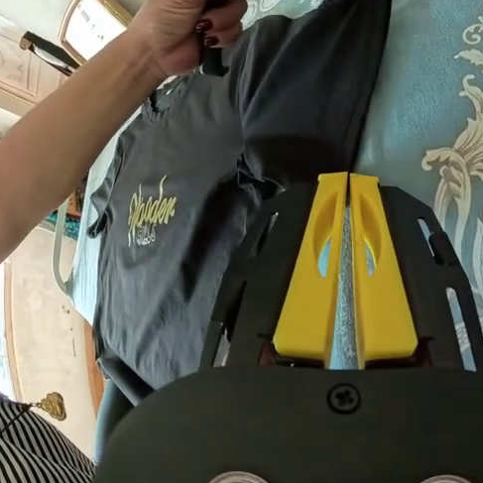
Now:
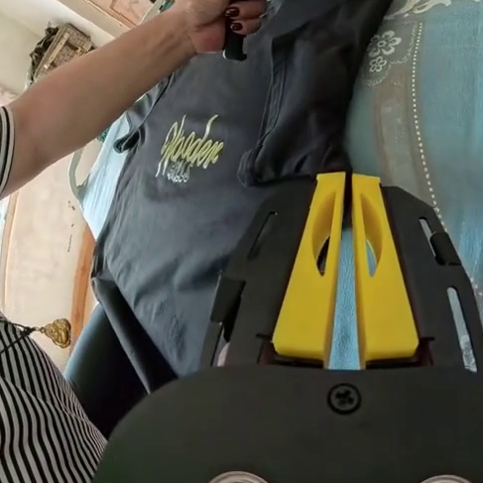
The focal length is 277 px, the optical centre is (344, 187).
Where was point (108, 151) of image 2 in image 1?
[84, 240]
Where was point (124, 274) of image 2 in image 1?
[122, 343]
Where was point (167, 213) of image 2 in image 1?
[144, 273]
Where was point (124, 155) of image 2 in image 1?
[98, 238]
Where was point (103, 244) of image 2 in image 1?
[99, 325]
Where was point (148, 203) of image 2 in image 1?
[127, 272]
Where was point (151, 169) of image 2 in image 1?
[123, 241]
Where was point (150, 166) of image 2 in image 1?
[122, 239]
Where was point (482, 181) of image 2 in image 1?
[365, 150]
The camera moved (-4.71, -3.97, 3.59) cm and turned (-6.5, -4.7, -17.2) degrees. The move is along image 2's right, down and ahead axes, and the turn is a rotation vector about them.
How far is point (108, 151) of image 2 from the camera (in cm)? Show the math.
In image 1: (84, 240)
Lens distortion: too large to triangulate
Depth by eye ≈ 73.1 cm
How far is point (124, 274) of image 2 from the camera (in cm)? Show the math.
In image 1: (122, 343)
Lens distortion: too large to triangulate
Depth by eye ≈ 38.3 cm
